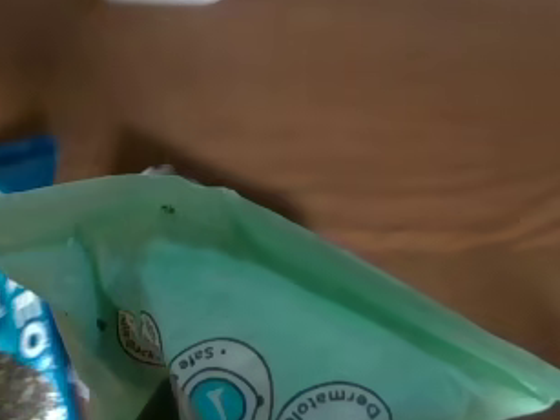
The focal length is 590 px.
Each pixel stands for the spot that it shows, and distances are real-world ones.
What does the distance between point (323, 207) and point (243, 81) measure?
10.2 centimetres

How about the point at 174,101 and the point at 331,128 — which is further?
the point at 331,128

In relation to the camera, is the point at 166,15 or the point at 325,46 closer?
the point at 166,15

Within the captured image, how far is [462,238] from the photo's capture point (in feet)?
1.523

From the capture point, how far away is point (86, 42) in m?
0.353

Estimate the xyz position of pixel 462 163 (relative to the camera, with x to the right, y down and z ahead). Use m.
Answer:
(0.141, -0.036, 0.473)

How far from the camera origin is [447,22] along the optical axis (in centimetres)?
48.5

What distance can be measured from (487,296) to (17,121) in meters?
0.359

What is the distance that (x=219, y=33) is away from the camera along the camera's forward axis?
0.394 m

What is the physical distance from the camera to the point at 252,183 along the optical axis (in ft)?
1.285

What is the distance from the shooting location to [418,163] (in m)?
0.454

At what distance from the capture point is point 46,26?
34.4 cm

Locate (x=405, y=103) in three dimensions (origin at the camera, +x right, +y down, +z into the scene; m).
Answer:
(0.094, -0.081, 0.456)

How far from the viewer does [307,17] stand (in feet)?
1.400

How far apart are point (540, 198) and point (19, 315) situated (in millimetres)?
413

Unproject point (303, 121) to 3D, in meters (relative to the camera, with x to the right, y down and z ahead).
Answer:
(0.016, -0.062, 0.415)

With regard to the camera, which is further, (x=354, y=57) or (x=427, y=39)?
(x=427, y=39)

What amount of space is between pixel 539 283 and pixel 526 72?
0.585 feet

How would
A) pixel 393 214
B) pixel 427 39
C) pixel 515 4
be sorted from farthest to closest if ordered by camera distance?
pixel 515 4 → pixel 427 39 → pixel 393 214

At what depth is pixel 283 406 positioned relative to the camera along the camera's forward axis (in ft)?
0.240

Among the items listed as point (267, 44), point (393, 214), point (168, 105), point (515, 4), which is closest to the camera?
point (168, 105)

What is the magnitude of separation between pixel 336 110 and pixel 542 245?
8.39 inches

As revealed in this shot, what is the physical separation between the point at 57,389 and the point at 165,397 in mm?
229
